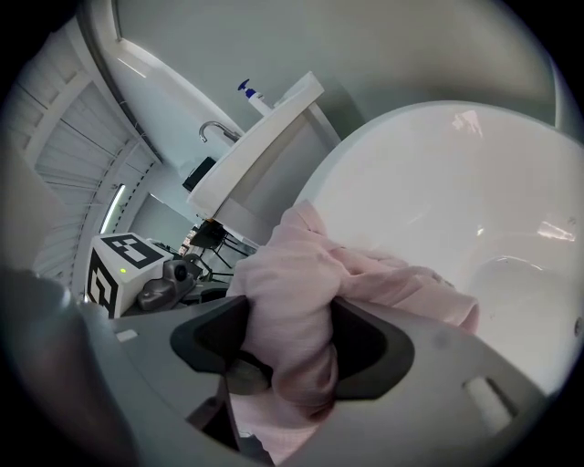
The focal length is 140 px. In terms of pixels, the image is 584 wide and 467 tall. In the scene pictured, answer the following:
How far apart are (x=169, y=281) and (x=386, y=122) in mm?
370

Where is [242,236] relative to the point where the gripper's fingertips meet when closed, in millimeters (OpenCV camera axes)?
(-92, -44, 168)

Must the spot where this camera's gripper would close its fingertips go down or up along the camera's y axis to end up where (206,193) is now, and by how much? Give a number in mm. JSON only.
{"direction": "up", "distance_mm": 113}

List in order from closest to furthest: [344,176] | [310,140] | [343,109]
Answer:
[344,176], [310,140], [343,109]

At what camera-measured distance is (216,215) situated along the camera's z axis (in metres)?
0.23

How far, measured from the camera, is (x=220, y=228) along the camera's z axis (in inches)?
64.86

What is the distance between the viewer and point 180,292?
0.390 ft

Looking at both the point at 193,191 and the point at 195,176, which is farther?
the point at 195,176

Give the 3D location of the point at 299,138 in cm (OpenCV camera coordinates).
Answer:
(2.6, -25.9, 33.7)

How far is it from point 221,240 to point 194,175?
0.80 metres

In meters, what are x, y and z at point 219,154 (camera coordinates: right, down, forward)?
(-0.629, -0.690, 1.053)

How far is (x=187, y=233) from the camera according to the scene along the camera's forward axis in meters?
4.03

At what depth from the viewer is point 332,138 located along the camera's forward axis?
40.3 cm

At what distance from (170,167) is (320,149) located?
196.92 inches

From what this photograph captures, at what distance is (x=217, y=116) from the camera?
2.409 feet

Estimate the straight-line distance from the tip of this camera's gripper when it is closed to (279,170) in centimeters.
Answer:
28.6

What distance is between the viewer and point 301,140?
1.125ft

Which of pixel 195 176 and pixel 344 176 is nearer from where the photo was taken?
pixel 344 176

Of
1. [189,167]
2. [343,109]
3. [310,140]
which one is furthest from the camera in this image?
[189,167]

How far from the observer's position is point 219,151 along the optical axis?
100.0 cm

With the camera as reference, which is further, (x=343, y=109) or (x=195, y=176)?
(x=195, y=176)

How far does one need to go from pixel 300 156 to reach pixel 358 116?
0.36m

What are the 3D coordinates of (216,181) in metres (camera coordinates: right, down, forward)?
(-0.117, -0.080, 0.198)

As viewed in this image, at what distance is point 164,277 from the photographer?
0.364 feet

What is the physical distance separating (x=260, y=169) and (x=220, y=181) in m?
0.10

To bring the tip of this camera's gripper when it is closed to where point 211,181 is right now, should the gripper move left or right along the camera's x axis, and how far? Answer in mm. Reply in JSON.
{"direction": "left", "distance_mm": 117}

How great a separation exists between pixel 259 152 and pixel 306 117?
23.7cm
